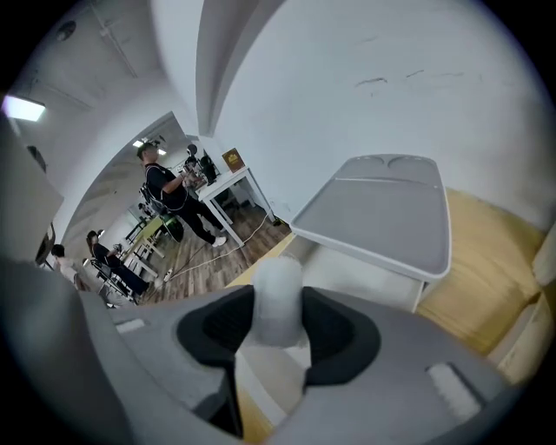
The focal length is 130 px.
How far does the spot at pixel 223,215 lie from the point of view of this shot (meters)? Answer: Roughly 2.105 meters.
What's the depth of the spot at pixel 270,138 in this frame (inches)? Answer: Maybe 26.6 inches.
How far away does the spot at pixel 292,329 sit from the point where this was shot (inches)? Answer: Looks like 3.6 inches.
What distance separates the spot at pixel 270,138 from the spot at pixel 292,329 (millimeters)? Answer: That's roughly 818 millimeters.
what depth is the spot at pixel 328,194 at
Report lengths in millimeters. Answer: Its depth is about 216 millimeters.
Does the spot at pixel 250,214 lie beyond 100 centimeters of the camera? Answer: Yes
